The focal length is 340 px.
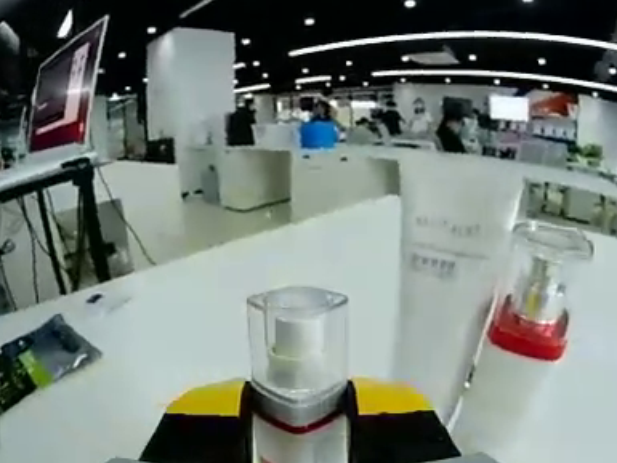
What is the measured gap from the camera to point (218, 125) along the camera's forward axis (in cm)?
396.9

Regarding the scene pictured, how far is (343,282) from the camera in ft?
1.480

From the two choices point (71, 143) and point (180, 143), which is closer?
point (71, 143)

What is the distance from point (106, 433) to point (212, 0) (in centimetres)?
457.9

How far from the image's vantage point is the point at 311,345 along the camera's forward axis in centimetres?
9.4

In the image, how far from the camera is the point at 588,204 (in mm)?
3279

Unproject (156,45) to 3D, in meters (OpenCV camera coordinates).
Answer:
(-2.201, -2.734, 4.067)

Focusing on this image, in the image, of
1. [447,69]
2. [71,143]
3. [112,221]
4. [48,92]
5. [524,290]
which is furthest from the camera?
[447,69]

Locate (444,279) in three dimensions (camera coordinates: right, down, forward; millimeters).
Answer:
(62, 22, 145)

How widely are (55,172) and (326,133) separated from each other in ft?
9.325

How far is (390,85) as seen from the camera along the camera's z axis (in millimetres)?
5292

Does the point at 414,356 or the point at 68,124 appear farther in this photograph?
the point at 68,124

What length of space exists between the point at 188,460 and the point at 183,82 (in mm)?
4759

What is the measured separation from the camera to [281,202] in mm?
4063

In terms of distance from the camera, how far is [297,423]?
0.091m

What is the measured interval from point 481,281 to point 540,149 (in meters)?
4.394

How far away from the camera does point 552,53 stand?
153.93 inches

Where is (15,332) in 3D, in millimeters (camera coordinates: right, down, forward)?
(-357, 123, 285)

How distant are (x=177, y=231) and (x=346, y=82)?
438.0 centimetres

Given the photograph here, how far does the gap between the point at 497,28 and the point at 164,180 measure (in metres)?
4.590

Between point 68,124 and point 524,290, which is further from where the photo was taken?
point 68,124

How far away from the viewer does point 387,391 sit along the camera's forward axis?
0.304 feet

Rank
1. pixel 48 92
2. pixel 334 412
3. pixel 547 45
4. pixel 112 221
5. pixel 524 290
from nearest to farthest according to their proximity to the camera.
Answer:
pixel 334 412
pixel 524 290
pixel 48 92
pixel 112 221
pixel 547 45
